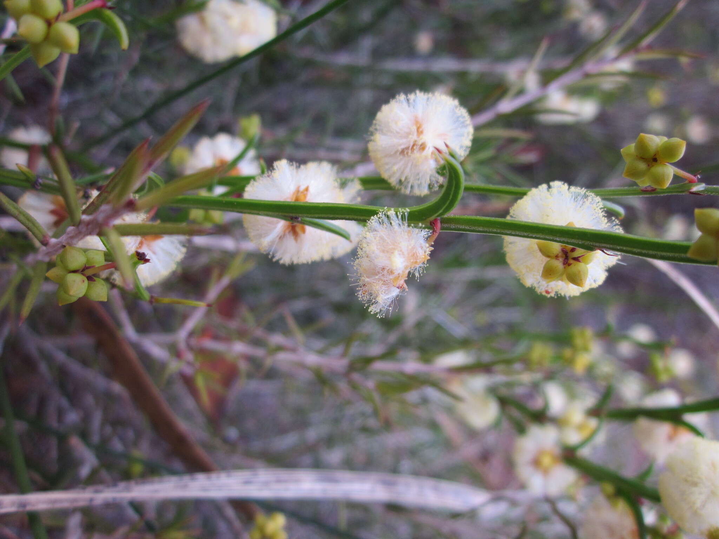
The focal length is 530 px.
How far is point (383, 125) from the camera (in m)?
0.055
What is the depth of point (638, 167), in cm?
4.8
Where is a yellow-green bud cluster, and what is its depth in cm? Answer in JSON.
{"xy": [652, 159], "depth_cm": 4.8}
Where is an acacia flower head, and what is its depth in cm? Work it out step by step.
Position in the image: (557, 257)
Edges: (559, 294), (560, 182)
Size in pixels = √((560 - 559)² + (294 - 182)²) = 112 px
Actual size ≈ 1.0 cm
Distance from the camera = focal length · actual size / size in pixels = 530 · 1.0 / 112 = 4.7 cm
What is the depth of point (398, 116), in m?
0.055
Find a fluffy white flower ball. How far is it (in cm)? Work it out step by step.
Position in the image: (298, 233)
Edges: (272, 257), (330, 164)
Size in pixels = √((330 - 272)² + (257 - 164)²) = 110 px
Actual size ≈ 1.1 cm
Distance from the camera = focal length · actual size / size in pixels = 530 · 1.1 / 110 = 5.3 cm
